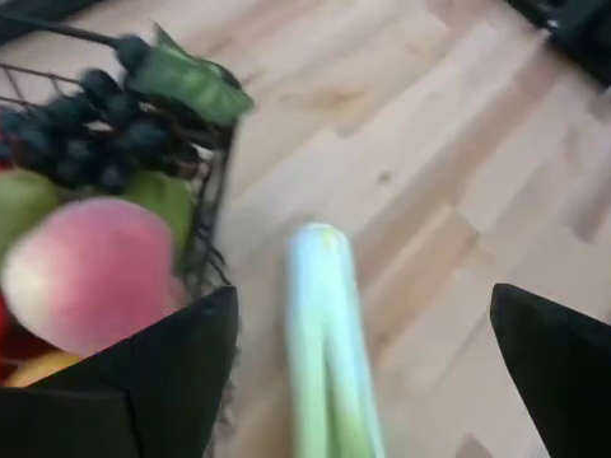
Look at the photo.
Input: Find the distance between pixel <257, 260> and the camera.
Output: About 332 millimeters.
Input: Ranking pixel <607, 117> and pixel <593, 325> by distance from the camera, which comes out farther?
Output: Pixel <607, 117>.
Input: Please tell me whether pixel <331, 242> or pixel <37, 298> is farther from the camera.
Output: Pixel <331, 242>.
Input: How far from the camera would you say pixel <568, 234> is?
Output: About 395 millimeters.
Input: what depth is pixel <540, 143> at
Output: About 433 millimeters.
Input: How far would I have to move to get from pixel <568, 234> to pixel <593, 325> in a straight line?
Output: About 379 millimeters.
